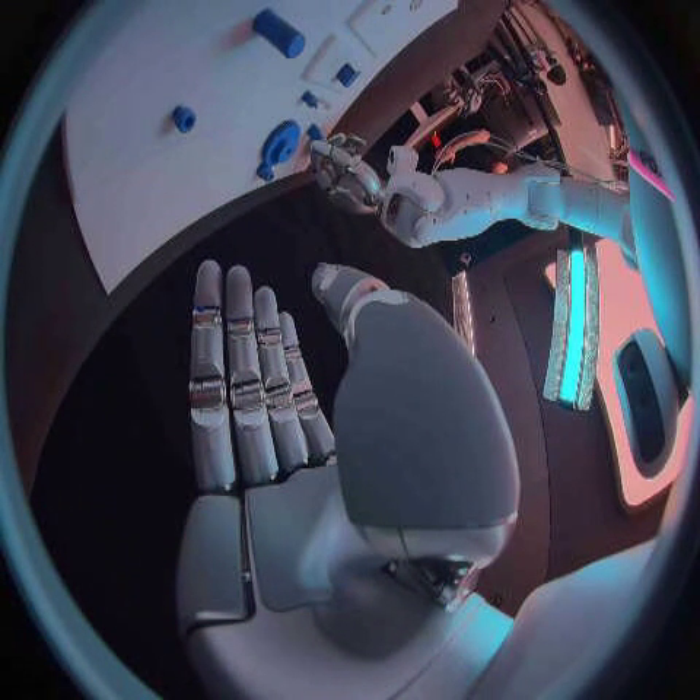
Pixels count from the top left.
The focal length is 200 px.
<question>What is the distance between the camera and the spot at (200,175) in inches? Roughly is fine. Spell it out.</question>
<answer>Five inches</answer>
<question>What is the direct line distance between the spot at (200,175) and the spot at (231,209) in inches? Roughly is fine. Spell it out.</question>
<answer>Five inches</answer>
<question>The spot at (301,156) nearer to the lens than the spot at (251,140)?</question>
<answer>No</answer>
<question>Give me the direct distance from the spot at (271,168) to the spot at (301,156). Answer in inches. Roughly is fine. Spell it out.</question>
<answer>Three inches</answer>
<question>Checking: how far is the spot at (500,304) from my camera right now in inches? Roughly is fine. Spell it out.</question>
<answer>Sixty-three inches</answer>
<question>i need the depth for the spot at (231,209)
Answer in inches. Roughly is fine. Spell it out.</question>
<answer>Ten inches</answer>
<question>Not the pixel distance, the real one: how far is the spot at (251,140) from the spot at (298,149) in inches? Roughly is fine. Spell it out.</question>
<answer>Five inches</answer>
